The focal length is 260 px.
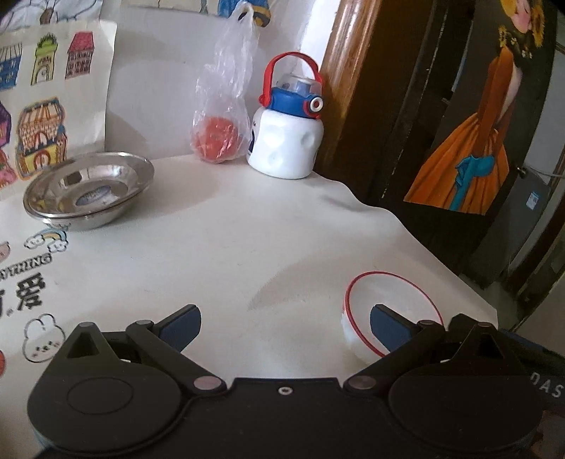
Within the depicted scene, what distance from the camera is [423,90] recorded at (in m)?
0.491

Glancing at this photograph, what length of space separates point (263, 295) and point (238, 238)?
75 millimetres

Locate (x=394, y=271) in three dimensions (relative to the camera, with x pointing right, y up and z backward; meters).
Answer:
(0.124, -0.032, -0.280)

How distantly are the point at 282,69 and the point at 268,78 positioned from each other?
0.049 m

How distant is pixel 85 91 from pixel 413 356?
16.33 inches

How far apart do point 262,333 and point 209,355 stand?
0.043 meters

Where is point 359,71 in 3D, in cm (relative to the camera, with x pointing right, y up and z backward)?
(12.6, 28.9, -36.5)

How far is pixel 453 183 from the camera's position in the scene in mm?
730

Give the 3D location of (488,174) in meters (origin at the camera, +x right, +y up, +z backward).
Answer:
(0.784, 0.264, -0.769)

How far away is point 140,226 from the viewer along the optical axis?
0.793ft

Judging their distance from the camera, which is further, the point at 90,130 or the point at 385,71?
the point at 385,71

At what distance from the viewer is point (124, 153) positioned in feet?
0.958

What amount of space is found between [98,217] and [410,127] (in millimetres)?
651

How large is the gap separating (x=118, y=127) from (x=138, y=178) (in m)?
0.123

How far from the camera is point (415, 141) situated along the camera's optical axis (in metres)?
0.584

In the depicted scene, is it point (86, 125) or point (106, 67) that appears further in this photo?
point (86, 125)

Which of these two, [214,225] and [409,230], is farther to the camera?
[409,230]

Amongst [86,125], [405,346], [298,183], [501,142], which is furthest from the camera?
[501,142]

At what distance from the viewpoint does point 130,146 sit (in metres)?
0.330

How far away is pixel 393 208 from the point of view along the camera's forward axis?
719 mm

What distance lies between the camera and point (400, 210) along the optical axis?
29.02 inches

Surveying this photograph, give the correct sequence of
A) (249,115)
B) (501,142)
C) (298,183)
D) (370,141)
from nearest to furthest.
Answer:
1. (249,115)
2. (298,183)
3. (370,141)
4. (501,142)

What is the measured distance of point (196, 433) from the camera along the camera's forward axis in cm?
4.2
